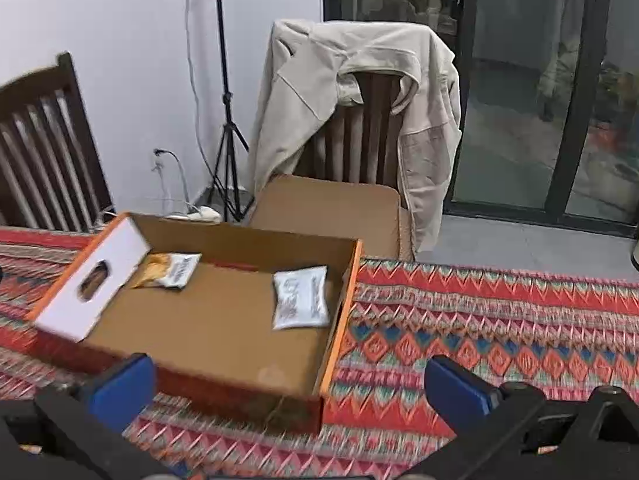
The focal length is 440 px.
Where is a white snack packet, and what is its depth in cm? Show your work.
Location: (300, 297)
Endpoints: (274, 299), (326, 296)
Apparent size = √((326 - 274)² + (299 - 296)²) = 52 px
Physical size ≈ 6.0 cm
Distance from the camera = focal length × physical size / apparent size = 440 × 6.0 / 52 = 50.8 cm
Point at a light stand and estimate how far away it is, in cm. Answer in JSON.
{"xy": [226, 67], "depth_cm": 158.3}
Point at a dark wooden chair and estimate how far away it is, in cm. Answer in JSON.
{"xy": [33, 149], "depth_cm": 90.2}
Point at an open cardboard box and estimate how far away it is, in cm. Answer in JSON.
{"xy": [226, 331], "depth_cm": 48.7}
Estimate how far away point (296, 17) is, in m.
1.515
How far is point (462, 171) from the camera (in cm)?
193.4
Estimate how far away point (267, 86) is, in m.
1.130
